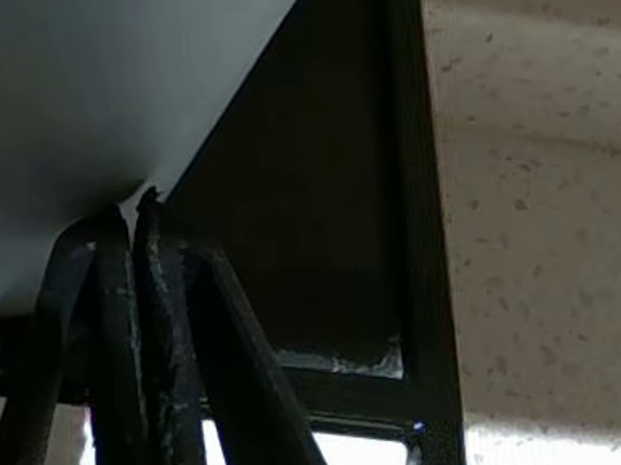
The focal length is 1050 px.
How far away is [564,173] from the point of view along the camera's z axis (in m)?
0.30

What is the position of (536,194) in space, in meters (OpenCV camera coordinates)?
(0.056, -0.009, 0.297)

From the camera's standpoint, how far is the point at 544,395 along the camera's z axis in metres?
0.27

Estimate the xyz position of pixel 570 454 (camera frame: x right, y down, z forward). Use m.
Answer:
(0.058, 0.052, 0.265)

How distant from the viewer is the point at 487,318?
273 millimetres

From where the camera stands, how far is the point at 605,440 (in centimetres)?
27.0

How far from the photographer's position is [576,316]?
0.28 metres

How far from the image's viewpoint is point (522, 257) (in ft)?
0.94

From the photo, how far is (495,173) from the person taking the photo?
29.5 cm

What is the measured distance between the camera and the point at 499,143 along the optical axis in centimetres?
30.0

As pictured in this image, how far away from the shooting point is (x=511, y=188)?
11.62 inches

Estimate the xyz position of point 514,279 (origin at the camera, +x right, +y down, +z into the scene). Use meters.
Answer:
(0.048, 0.012, 0.282)
